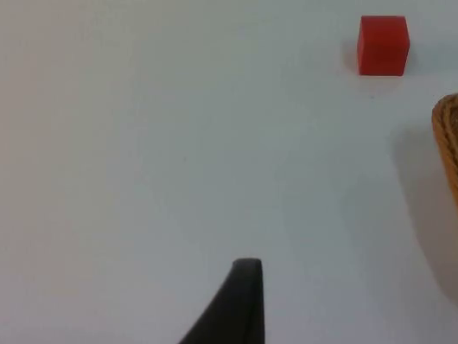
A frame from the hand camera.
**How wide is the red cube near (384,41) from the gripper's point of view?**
~5.6 centimeters.

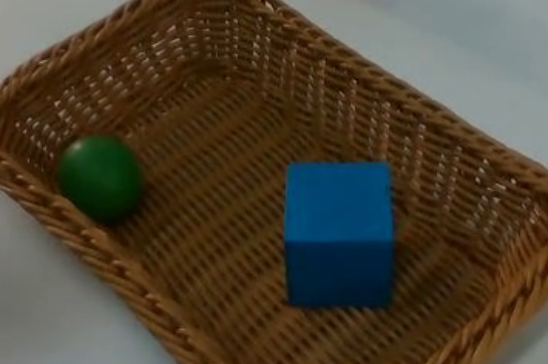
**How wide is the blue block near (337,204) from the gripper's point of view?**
~4.8 centimeters.

